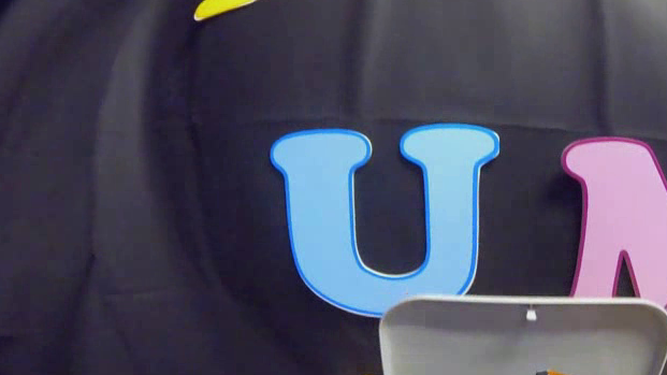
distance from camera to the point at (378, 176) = 47.5 centimetres
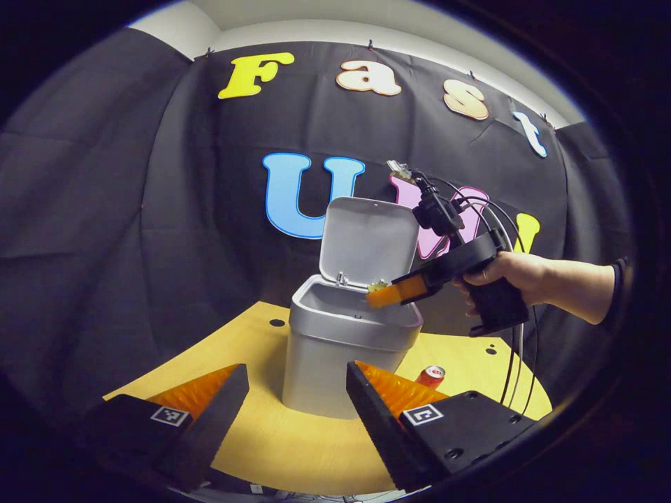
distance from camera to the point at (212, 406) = 7.0 centimetres
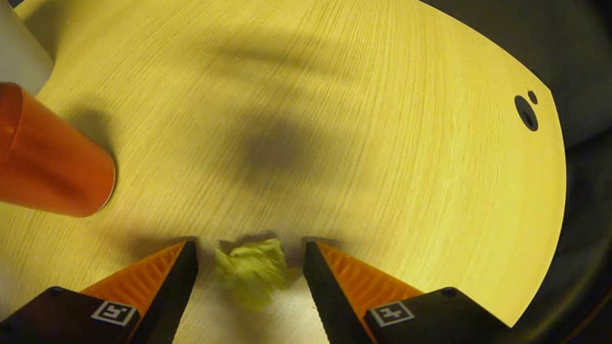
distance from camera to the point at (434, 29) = 25.3 centimetres
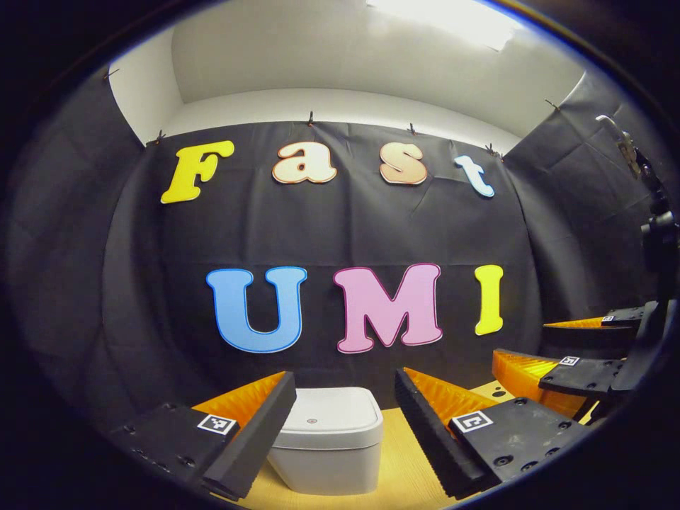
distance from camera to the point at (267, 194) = 74.2 centimetres
